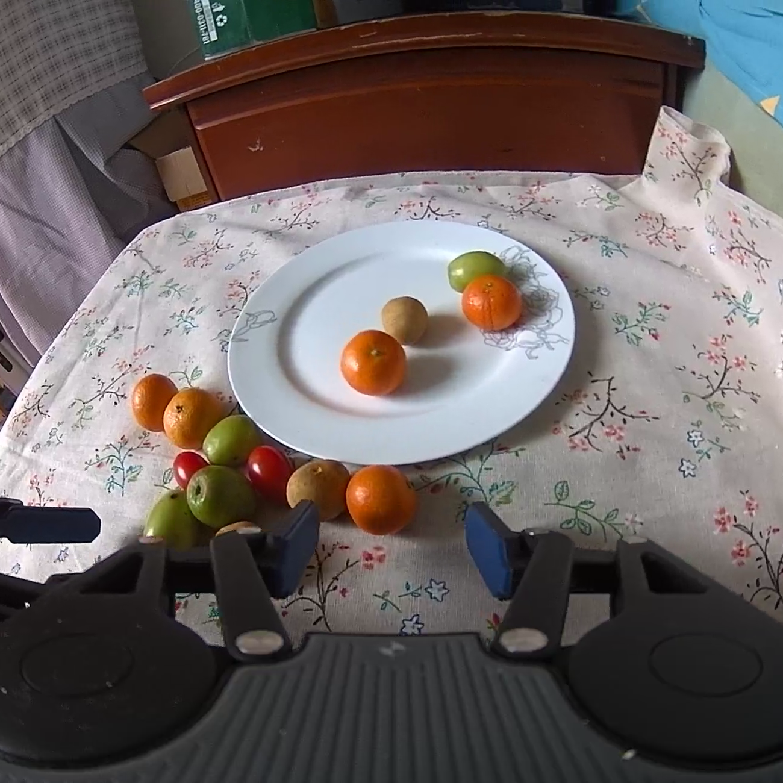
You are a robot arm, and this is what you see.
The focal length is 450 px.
Of right or left, which half of the picture contains the green fruit at <221, 499>? Return JSON.
Answer: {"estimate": "left"}
After exchanging the two side halves of this picture, would the right half contain the green fruit at <221, 499>? Return JSON.
Answer: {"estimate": "yes"}
